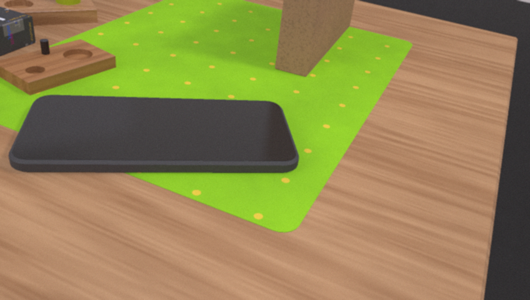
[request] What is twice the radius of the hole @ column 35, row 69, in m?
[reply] 0.013m
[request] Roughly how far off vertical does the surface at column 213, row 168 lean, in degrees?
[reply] 1 degree
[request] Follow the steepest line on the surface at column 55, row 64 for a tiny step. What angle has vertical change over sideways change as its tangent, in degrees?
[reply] 0 degrees
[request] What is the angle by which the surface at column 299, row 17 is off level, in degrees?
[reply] 90 degrees
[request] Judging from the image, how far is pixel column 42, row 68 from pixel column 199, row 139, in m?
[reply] 0.139m
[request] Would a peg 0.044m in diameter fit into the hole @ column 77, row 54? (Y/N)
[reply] N
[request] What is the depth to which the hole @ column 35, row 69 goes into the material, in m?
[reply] 0.005m
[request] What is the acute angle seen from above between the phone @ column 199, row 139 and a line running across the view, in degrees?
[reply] 8 degrees
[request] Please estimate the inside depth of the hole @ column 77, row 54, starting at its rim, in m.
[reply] 0.004m
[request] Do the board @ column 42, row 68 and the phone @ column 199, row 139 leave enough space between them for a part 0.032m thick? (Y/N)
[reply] N
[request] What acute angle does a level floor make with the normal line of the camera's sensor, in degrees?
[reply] 33 degrees
